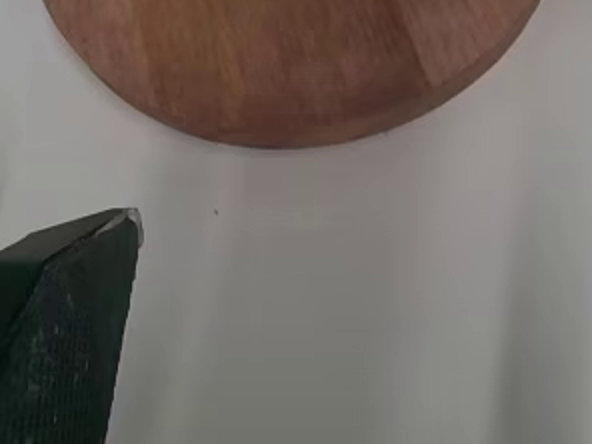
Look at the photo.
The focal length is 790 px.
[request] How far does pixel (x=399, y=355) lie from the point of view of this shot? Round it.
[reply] 18 cm
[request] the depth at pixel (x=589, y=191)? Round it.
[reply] 18 cm
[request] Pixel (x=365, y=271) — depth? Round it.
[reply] 19 cm
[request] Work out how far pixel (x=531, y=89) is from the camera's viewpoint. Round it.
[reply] 19 cm
